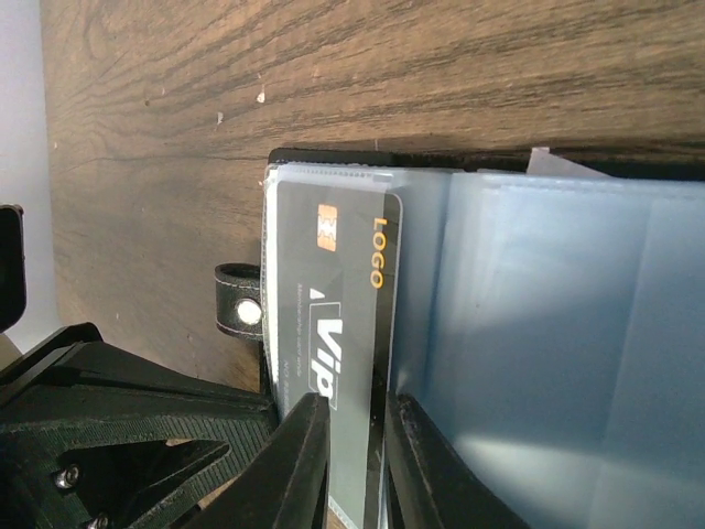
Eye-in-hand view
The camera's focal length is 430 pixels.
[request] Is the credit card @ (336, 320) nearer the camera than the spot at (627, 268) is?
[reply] no
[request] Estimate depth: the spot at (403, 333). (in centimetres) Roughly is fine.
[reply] 9 centimetres
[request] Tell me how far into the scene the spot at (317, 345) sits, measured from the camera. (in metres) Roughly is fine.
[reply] 0.12 metres
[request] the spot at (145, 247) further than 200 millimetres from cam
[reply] yes
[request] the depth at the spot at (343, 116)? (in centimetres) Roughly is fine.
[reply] 12 centimetres
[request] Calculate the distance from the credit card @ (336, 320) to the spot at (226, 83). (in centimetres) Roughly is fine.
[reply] 12 centimetres
